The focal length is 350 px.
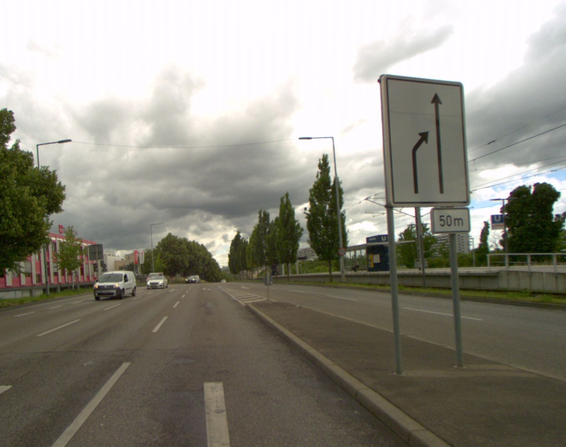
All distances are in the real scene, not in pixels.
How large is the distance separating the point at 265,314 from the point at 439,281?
19526 mm

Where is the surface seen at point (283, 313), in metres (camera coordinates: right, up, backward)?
(-0.04, -2.88, -11.26)

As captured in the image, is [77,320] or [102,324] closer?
[102,324]

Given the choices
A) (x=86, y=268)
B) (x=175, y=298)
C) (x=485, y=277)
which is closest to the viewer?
(x=175, y=298)

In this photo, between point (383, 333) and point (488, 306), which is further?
point (488, 306)

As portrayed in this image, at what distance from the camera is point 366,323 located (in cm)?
1027

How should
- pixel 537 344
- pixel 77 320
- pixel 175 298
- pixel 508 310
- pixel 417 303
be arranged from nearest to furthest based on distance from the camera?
pixel 537 344 < pixel 77 320 < pixel 508 310 < pixel 417 303 < pixel 175 298

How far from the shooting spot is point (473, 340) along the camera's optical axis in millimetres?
8087

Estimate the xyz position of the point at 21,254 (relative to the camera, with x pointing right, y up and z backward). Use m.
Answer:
(-15.95, -1.73, -18.57)

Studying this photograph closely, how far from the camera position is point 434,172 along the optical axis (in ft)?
16.5

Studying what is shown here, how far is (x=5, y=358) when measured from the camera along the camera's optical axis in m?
5.71

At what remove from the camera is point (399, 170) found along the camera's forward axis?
15.7ft

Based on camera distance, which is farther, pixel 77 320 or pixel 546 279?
pixel 546 279

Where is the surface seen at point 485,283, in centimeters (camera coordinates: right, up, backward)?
(1135, -372, -2365)

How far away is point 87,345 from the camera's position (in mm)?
6957

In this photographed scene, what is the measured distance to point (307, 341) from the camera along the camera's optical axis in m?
7.01

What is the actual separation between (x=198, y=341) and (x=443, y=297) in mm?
12152

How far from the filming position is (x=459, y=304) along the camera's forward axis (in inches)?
577

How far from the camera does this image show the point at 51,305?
17.5 metres

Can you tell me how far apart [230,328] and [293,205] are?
109 feet

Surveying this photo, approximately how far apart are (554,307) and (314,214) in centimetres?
1912

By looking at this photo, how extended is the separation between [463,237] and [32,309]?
1930 centimetres

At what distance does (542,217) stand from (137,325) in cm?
5362
